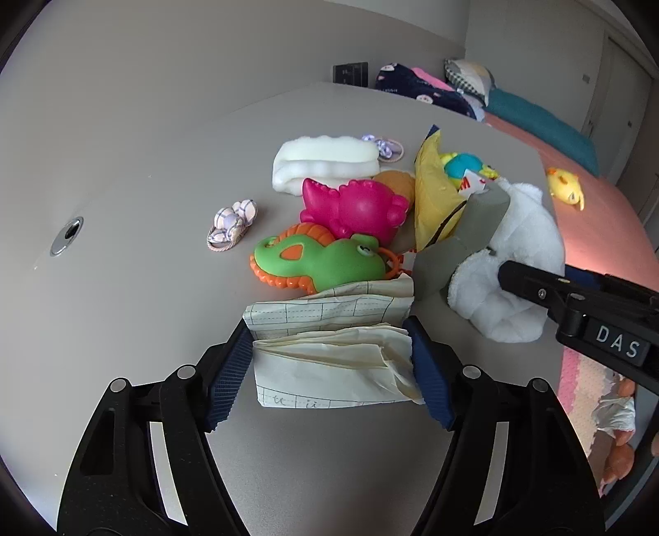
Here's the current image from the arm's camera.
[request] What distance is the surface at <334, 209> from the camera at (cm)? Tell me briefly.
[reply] Approximately 14.4 centimeters.
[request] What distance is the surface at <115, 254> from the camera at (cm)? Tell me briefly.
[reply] Approximately 15.8 centimeters.
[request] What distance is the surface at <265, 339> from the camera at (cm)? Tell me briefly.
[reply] Approximately 10.2 centimeters.
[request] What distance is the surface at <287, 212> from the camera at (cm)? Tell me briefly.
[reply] Approximately 18.3 centimeters.
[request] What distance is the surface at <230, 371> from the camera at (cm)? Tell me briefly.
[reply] Approximately 8.0 centimeters.
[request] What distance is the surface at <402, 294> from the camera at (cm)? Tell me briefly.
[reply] Approximately 10.4 centimeters.
